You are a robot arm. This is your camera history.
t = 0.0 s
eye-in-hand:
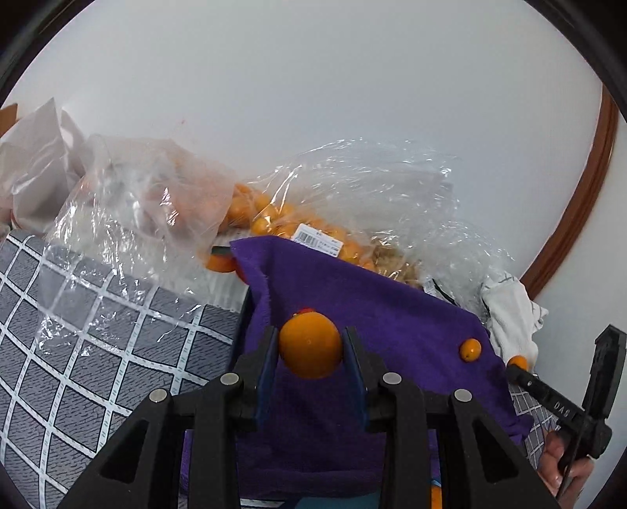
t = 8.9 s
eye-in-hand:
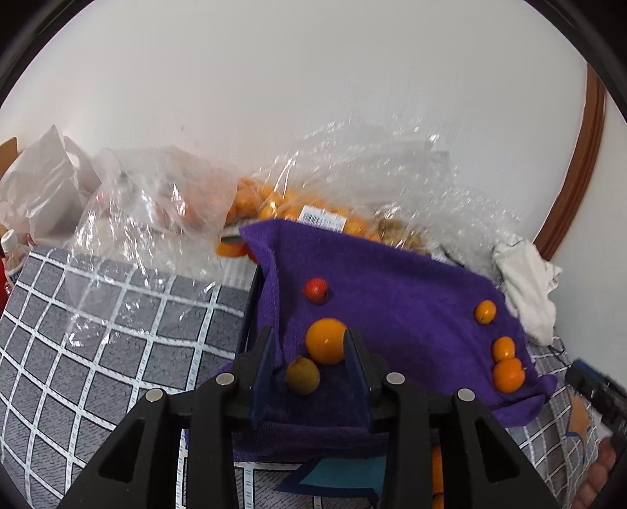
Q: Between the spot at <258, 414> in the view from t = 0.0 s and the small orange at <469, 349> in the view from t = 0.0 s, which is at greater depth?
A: The small orange at <469, 349> in the view from t = 0.0 s
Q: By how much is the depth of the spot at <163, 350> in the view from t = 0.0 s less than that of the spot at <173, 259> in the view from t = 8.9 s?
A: 63 millimeters
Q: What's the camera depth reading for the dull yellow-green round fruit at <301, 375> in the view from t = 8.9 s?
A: Around 145 millimeters
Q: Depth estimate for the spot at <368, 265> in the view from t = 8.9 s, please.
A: Around 268 millimeters
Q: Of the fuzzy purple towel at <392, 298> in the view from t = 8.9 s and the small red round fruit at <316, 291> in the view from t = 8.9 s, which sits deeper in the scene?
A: The fuzzy purple towel
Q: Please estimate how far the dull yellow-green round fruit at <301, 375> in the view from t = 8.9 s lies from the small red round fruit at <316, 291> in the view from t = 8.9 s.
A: Around 81 millimeters
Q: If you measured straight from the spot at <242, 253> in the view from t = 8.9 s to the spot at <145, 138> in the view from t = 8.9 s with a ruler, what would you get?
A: Around 293 millimeters
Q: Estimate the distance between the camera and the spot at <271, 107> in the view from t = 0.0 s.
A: Around 273 millimeters
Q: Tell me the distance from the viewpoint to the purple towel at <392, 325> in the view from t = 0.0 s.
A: Around 259 millimeters
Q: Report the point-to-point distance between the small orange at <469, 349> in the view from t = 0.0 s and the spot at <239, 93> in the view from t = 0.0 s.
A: Around 466 millimeters
